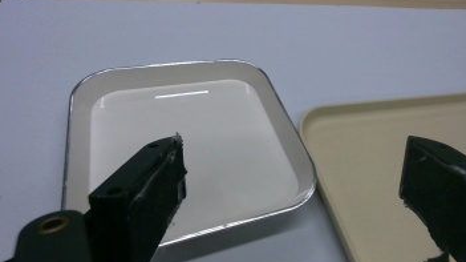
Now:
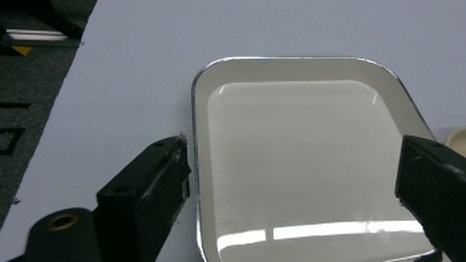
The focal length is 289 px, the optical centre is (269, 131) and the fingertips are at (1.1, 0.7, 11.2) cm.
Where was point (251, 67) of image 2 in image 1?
[132, 75]
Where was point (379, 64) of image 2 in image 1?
[246, 62]
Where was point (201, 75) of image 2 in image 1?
[79, 87]
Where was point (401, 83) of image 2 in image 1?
[266, 75]
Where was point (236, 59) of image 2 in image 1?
[116, 69]
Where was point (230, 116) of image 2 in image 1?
[112, 120]
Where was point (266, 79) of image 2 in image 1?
[148, 85]
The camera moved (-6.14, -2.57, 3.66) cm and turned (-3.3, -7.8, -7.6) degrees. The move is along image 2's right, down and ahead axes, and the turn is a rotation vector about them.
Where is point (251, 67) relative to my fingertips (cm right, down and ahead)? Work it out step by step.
Same point in image 1: (132, 75)
Lens distortion: small
With the camera's turn undone = (132, 75) rotated by (3.3, 7.8, 7.6) degrees = (185, 46)
Disparity in x = 185 - 251 = -66 px
Pixels from centre = 185 - 269 = -84 px
Depth = (focal length * move right - pixels from centre * move ahead) / disparity = (289 * (-6.14) - (-84) * 3.66) / (-66) = (-1774.46 - (-307.44)) / (-66) = -1467.02 / (-66) = 22.2 cm
Right of the camera = (x - centre x) * depth / focal length = (251 - 269) * 22.2 / 289 = -1.4 cm
Down from the camera = (y - centre y) * depth / focal length = (67 - 131) * 22.2 / 289 = -4.9 cm
From the fingertips = (right, down, depth) - fingertips = (-1.4, -4.9, 22.2) - (1.1, 0.7, 11.2) = (-2.5, -5.6, 11.0) cm
Would closing now pinch that exact spot? no
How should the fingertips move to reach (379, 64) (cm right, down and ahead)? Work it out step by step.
Same point in image 1: (246, 62)
Lens distortion: small
With the camera's turn undone = (246, 62) rotated by (3.3, 7.8, 7.6) degrees = (296, 44)
Disparity in x = 296 - 379 = -83 px
Pixels from centre = 296 - 269 = 27 px
Depth = (focal length * move right - pixels from centre * move ahead) / disparity = (289 * (-6.14) - 27 * 3.66) / (-83) = (-1774.46 - 98.82) / (-83) = -1873.28 / (-83) = 22.6 cm
Right of the camera = (x - centre x) * depth / focal length = (379 - 269) * 22.6 / 289 = 8.6 cm
Down from the camera = (y - centre y) * depth / focal length = (64 - 131) * 22.6 / 289 = -5.2 cm
From the fingertips = (right, down, depth) - fingertips = (8.6, -5.2, 22.6) - (1.1, 0.7, 11.2) = (7.5, -5.9, 11.4) cm
Would closing now pinch that exact spot? no
